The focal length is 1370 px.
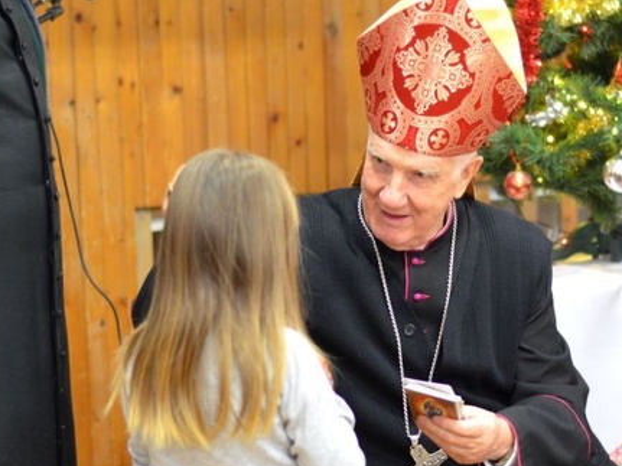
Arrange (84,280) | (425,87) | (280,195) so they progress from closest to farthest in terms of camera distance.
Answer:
1. (280,195)
2. (425,87)
3. (84,280)

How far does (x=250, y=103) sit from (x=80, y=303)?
82cm

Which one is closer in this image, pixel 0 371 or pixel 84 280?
pixel 0 371

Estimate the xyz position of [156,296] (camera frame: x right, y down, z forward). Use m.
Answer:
(-0.23, 0.09, 2.03)

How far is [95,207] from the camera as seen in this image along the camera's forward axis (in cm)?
420

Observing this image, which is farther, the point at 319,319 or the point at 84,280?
the point at 84,280

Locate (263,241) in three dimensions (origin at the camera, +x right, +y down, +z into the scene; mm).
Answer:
(-68, 12, 1964)

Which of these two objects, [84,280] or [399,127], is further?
[84,280]

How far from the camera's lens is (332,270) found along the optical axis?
2561 millimetres

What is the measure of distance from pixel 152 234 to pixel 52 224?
1.98 m

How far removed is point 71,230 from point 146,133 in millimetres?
376

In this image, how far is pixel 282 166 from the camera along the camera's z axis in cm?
442

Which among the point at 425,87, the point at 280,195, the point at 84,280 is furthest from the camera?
the point at 84,280

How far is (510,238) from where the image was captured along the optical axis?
8.63 ft

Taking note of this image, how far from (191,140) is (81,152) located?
345 mm

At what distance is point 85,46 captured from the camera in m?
4.13

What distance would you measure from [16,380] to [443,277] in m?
0.80

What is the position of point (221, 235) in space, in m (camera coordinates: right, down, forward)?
(-0.13, 0.00, 1.96)

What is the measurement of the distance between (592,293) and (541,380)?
2.98ft

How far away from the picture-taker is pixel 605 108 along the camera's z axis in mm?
3497

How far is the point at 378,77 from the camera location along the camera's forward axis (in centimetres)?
255

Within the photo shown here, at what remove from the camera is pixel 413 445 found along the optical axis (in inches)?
97.9

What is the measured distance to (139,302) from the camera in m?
2.38
